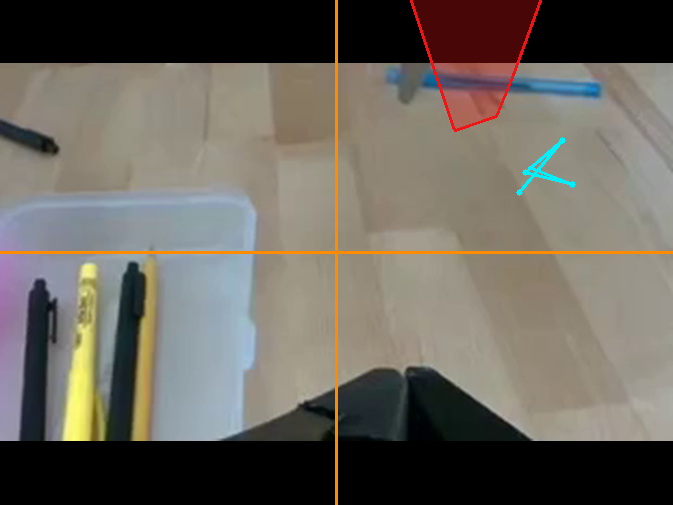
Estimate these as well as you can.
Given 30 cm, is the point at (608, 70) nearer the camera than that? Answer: no
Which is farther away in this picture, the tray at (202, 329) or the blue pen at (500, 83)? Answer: the blue pen
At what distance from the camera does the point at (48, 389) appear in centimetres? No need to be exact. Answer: 31 cm
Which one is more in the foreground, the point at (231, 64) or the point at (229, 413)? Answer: the point at (229, 413)
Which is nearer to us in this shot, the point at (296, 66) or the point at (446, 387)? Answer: the point at (446, 387)
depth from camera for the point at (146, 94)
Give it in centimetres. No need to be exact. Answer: 53 cm
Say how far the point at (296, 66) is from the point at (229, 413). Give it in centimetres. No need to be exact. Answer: 33 cm
